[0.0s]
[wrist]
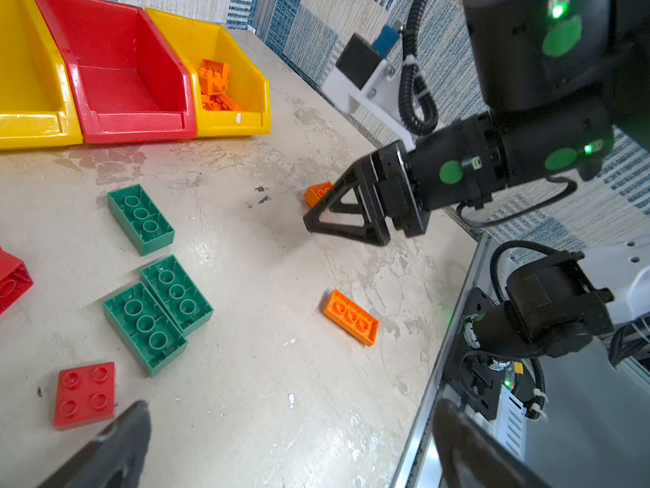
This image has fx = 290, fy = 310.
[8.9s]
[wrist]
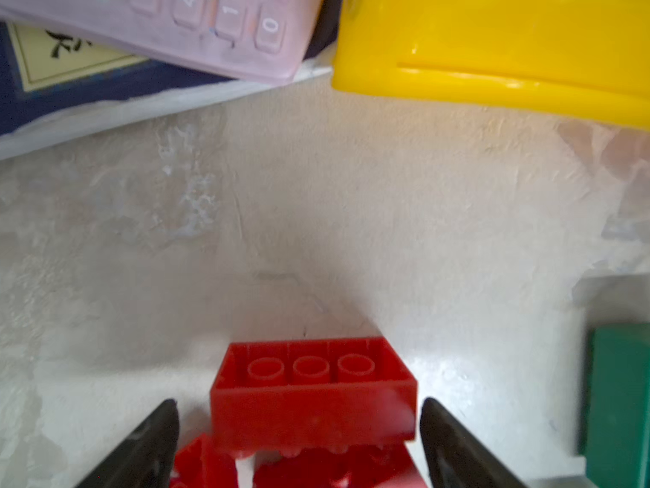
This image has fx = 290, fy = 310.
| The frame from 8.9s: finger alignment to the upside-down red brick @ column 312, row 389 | Right: 0.5 cm / up: 1.2 cm |
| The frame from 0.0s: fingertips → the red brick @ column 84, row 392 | 17.1 cm |
